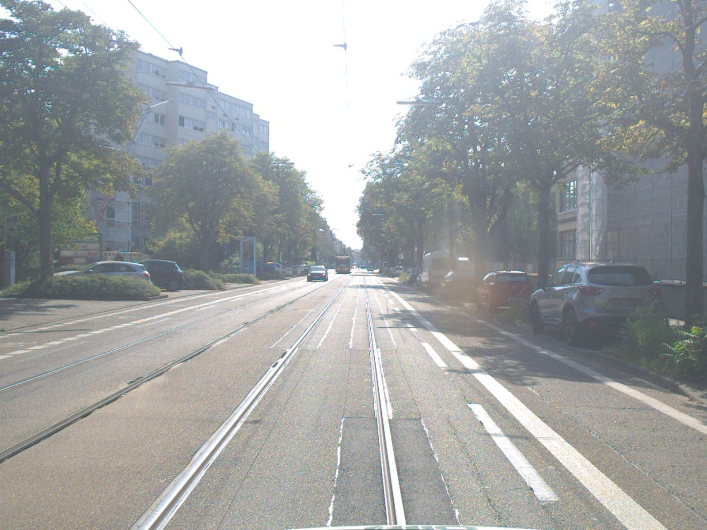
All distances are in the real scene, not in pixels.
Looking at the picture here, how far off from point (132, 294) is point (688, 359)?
75.0 ft

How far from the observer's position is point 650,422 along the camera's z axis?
723cm

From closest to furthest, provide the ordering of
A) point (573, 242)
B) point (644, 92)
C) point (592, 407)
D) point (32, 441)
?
point (32, 441) < point (592, 407) < point (644, 92) < point (573, 242)

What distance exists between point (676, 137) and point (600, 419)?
629 centimetres

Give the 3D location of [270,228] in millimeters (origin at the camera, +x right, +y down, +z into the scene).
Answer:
(-8777, -3674, 76250)

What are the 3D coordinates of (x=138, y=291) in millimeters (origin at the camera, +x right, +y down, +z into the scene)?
(-8509, 1003, 28595)

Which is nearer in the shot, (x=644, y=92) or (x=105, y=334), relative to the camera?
(x=644, y=92)

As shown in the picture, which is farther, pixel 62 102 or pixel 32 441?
pixel 62 102

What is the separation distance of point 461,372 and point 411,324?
785cm

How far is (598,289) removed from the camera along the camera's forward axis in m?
14.0

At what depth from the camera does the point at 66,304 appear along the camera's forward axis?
25.0 metres

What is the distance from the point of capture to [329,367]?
1054cm

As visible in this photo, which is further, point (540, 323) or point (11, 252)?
point (11, 252)

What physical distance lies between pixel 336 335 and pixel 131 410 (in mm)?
8243

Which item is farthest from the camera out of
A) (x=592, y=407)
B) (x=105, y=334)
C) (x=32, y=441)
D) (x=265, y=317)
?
(x=265, y=317)

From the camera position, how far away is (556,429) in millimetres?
6696

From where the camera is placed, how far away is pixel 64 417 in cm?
713

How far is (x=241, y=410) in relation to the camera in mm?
7389

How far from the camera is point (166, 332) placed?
51.1 ft

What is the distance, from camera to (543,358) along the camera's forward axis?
12.1m

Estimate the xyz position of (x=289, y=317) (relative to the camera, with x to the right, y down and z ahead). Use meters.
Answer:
(-1.76, 1.39, 19.79)

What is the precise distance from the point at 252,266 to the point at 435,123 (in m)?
41.4

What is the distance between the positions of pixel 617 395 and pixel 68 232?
32.0 m
